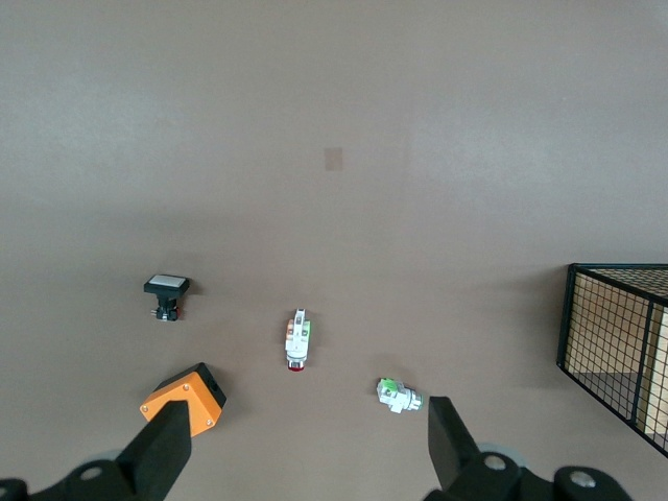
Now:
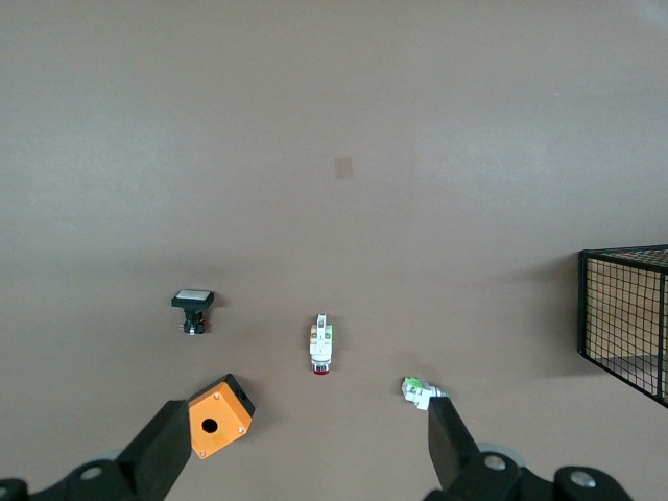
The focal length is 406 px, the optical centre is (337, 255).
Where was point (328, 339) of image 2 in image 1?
[305, 336]
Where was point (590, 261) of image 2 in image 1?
[579, 276]
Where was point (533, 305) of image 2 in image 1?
[517, 315]
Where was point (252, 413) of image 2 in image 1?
[222, 405]
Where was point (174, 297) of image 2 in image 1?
[147, 283]
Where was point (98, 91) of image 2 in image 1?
[72, 53]
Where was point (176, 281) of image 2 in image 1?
[151, 264]
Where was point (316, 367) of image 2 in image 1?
[291, 364]
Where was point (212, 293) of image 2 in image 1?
[187, 280]
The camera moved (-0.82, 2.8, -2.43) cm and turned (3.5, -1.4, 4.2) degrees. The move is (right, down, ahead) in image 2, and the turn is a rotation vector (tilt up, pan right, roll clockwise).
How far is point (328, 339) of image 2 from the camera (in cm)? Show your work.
In image 1: (305, 336)
Lens distortion: small
With the camera's turn undone = (305, 336) rotated by (-3.5, 1.4, -4.2) degrees = (322, 364)
Parallax in y = 364 - 339 = 25 px
Pixels from centre = 364 - 255 = 109 px
Depth = (focal length × move down - pixels from centre × move ahead) / parallax = (406 × 2.8 - 109 × (-2.43)) / 25 = (1136.8 - (-264.87)) / 25 = 1401.67 / 25 = 56.1 cm
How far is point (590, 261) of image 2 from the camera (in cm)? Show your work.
In image 1: (579, 276)
Lens distortion: small
With the camera's turn undone = (579, 276) rotated by (-3.5, 1.4, -4.2) degrees = (595, 283)
Parallax in y = 283 - 261 = 22 px
Pixels from centre = 283 - 255 = 28 px
Depth = (focal length × move down - pixels from centre × move ahead) / parallax = (406 × 2.8 - 28 × (-2.43)) / 22 = (1136.8 - (-68.04)) / 22 = 1204.84 / 22 = 54.8 cm
